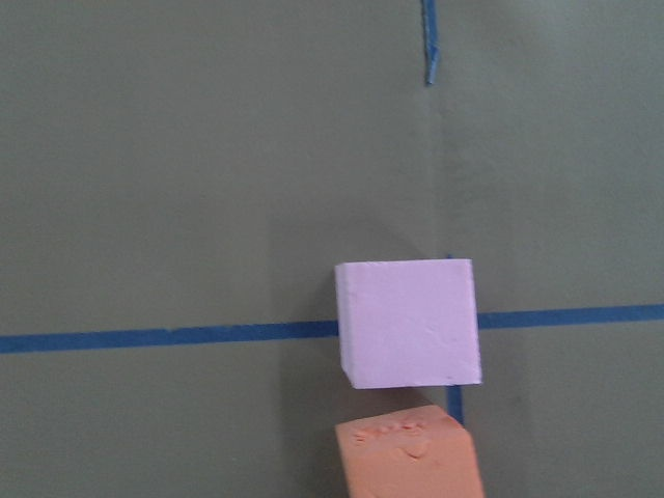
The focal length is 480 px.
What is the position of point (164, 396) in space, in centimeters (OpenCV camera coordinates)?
(-9.2, 8.0, 26.4)

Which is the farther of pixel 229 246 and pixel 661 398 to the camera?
pixel 661 398

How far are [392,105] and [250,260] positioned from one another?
123 millimetres

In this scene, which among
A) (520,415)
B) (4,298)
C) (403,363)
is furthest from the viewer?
(520,415)

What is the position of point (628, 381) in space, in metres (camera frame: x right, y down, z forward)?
(0.180, 0.079, 0.292)

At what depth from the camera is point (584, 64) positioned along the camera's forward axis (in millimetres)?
296

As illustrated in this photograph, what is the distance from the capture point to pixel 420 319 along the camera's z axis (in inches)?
8.71

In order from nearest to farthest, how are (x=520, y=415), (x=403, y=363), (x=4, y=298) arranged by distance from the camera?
(x=403, y=363) → (x=4, y=298) → (x=520, y=415)

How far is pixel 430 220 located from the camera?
0.284 metres

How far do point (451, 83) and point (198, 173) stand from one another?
15.8 centimetres

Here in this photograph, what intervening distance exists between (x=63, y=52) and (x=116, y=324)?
153mm

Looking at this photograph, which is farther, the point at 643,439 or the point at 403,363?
the point at 643,439

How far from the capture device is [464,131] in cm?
28.8

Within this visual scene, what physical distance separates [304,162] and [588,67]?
18.6cm

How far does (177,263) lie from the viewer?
26.8 centimetres

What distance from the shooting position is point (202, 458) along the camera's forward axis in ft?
0.868

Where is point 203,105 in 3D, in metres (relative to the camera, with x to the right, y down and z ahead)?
(-0.073, -0.083, 0.273)

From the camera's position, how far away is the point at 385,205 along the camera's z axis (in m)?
0.281

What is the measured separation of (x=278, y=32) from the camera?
27.7cm

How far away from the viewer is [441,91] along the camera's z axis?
0.287m

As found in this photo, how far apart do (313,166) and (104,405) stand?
0.175 metres

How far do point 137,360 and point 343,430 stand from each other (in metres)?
0.118
